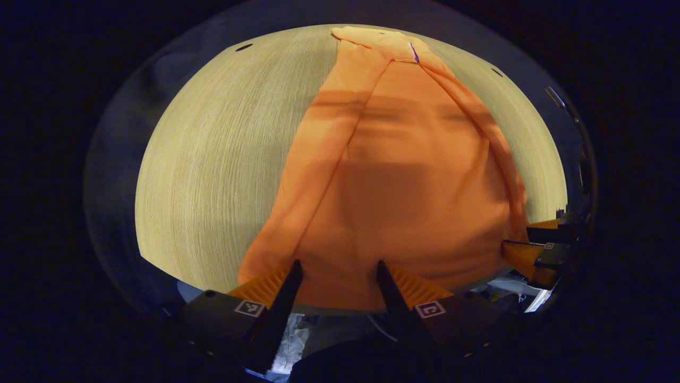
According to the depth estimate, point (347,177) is 6.1 inches from the camera.
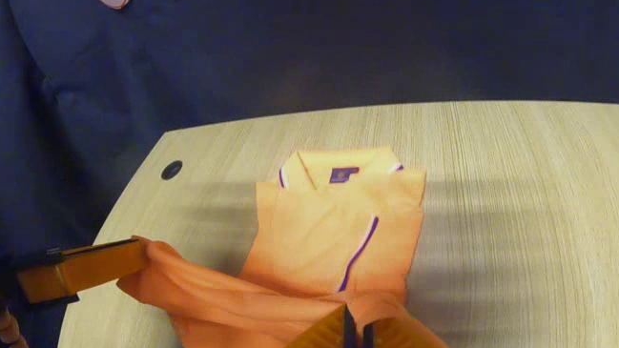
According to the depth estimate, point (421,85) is 17.8 inches from the camera.
